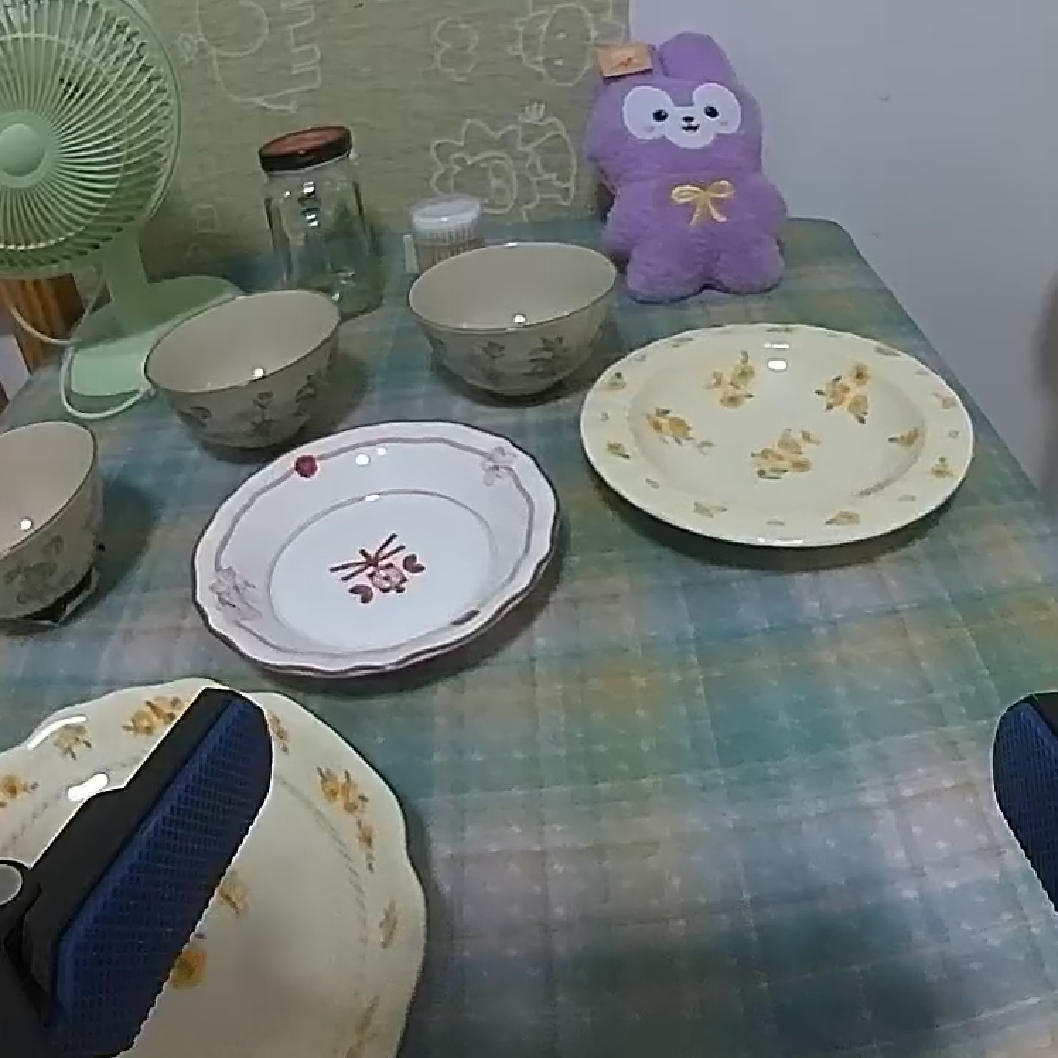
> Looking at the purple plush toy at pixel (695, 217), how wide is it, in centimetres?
Best guess: 11.8 cm.
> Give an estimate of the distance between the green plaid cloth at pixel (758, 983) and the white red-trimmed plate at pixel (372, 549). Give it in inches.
10.9 in or so.
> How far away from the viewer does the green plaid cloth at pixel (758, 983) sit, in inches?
Its depth is about 9.7 in.
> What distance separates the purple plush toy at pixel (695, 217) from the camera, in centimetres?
Its depth is about 61.4 cm.
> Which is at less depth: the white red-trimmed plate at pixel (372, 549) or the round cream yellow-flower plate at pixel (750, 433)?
That's the white red-trimmed plate.
